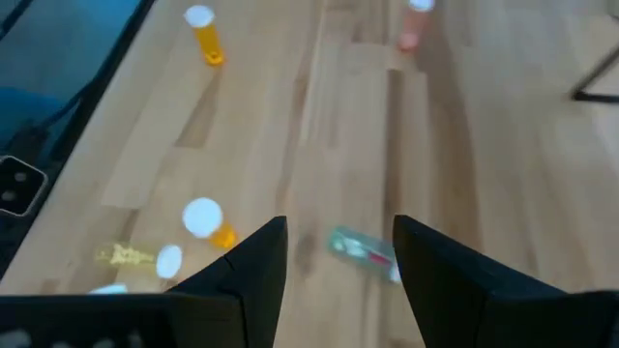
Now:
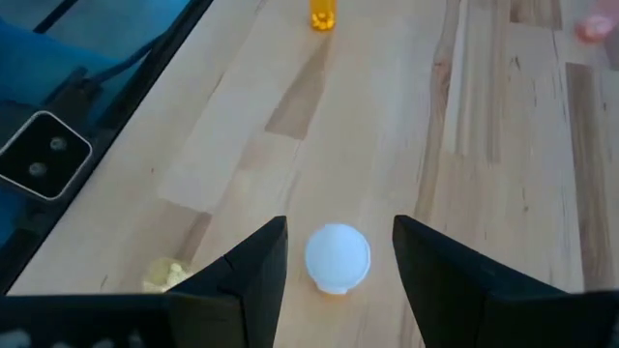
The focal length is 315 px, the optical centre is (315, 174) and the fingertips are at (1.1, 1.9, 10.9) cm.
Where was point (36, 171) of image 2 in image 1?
[7, 197]
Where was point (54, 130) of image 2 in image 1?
[16, 168]
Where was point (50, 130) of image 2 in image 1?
[14, 168]
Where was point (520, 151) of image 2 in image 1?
[350, 137]
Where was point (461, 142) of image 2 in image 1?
[312, 138]
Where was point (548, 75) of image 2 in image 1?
[375, 80]
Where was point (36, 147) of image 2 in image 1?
[5, 181]
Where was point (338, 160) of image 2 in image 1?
[227, 160]
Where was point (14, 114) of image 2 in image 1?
out of view
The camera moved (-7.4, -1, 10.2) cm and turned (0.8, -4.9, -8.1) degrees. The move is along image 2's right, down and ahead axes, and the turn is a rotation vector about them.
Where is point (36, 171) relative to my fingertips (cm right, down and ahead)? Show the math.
Same point in image 1: (7, 197)
Lens distortion: small
Without the rotation = (7, 197) rotated by (-0.8, 4.9, 8.1) degrees = (55, 161)
Disparity in x = 55 - 36 = 19 px
Pixels from centre = 55 - 315 = -260 px
Depth = (focal length × move right - pixels from centre × move ahead) / disparity = (315 × (-7.4) - (-260) × 10.2) / 19 = (-2331 - (-2652)) / 19 = 321 / 19 = 16.9 cm
Right of the camera ≈ -15.3 cm
Down from the camera ≈ -0.1 cm
From the fingertips = (right, down, depth) - fingertips = (-15.3, -0.1, 16.9) - (1.1, 1.9, 10.9) = (-16.4, -2.0, 6.0) cm
Between the fingers? no
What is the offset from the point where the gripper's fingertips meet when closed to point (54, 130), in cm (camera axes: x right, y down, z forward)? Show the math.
Same point in image 1: (16, 168)
Lens distortion: small, but the shift is too small to rely on once the turn is undone
Depth ≈ 18.3 cm
Right of the camera ≈ -15.4 cm
Down from the camera ≈ -2.6 cm
From the fingertips = (right, down, depth) - fingertips = (-15.4, -2.6, 18.3) - (1.1, 1.9, 10.9) = (-16.5, -4.5, 7.4) cm
Between the fingers? no
